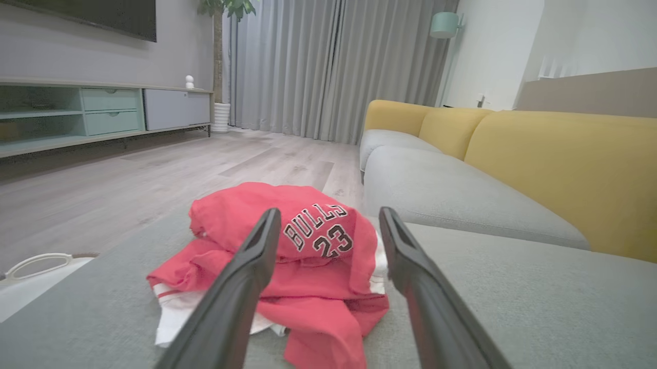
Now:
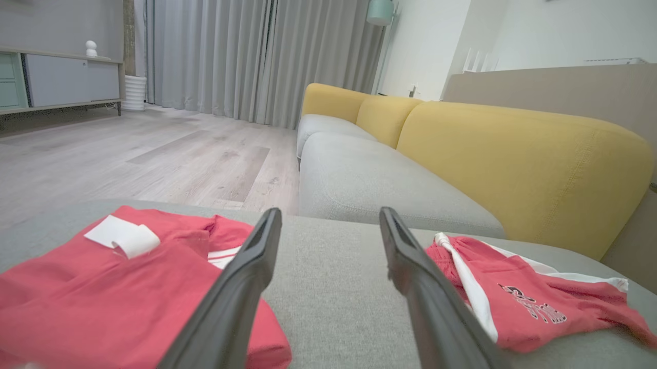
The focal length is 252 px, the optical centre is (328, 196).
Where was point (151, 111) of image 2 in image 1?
[233, 132]
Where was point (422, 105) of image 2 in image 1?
[493, 115]
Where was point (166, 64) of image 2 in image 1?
[245, 91]
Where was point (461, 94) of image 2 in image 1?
[537, 102]
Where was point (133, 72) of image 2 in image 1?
[220, 99]
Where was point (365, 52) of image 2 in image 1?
[428, 65]
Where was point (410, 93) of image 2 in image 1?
[479, 103]
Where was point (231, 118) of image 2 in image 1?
[298, 136]
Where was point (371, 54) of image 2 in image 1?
[434, 67]
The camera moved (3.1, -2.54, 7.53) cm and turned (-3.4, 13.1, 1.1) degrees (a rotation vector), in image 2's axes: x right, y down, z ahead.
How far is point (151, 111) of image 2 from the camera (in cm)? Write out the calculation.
In image 1: (233, 132)
Lens distortion: small
With the camera's turn undone = (233, 132) rotated by (3.4, -13.1, -1.1) degrees = (155, 109)
Disparity in x = 155 - 151 = 4 px, too small to triangulate
Depth by eye ≈ 277.9 cm
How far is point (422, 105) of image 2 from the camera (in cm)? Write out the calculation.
In image 1: (493, 115)
Lens distortion: small
With the camera's turn undone = (493, 115) rotated by (3.4, -13.1, -1.1) degrees = (421, 106)
Disparity in x = 421 - 422 = -1 px, too small to triangulate
Depth by eye ≈ 150.9 cm
